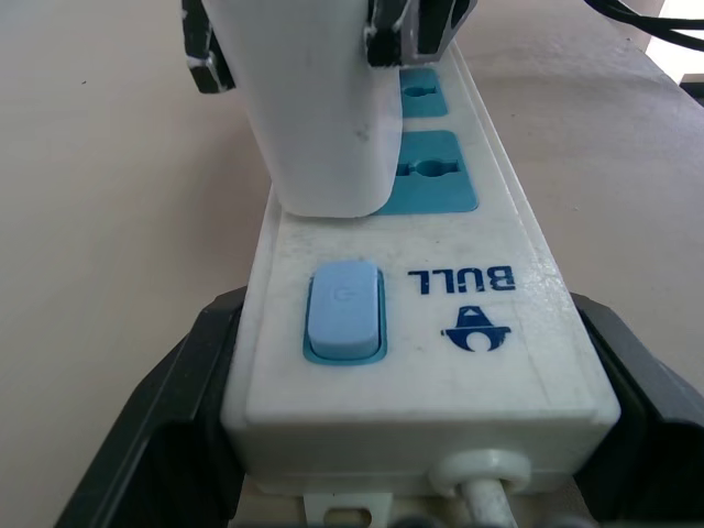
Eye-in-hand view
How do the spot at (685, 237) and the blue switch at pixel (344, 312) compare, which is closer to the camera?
the blue switch at pixel (344, 312)

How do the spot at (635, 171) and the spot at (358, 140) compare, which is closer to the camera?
the spot at (358, 140)

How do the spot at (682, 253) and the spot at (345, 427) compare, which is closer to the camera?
the spot at (345, 427)

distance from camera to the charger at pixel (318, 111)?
67 mm

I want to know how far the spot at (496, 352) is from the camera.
66 mm

